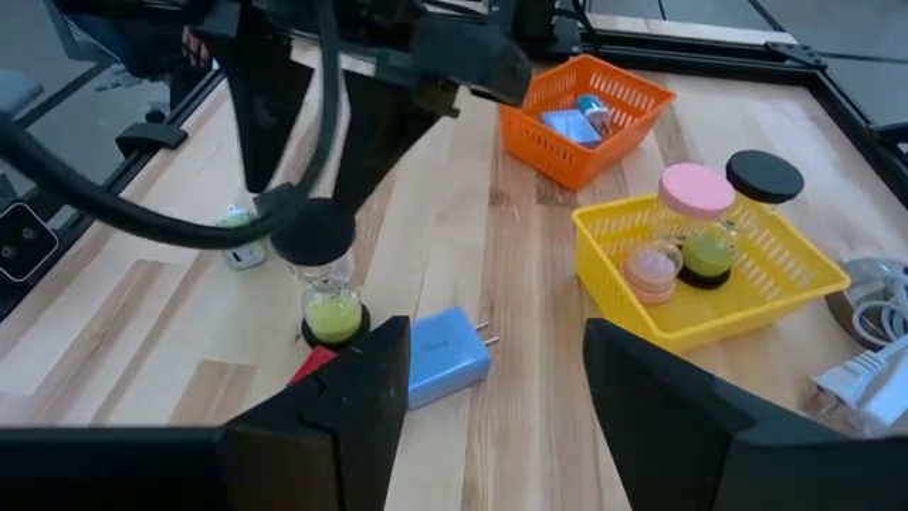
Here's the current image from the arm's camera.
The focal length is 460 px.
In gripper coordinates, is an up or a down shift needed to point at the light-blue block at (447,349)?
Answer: Down
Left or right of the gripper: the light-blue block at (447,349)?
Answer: Left
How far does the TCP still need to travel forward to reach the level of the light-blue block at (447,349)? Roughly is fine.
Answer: 6 in
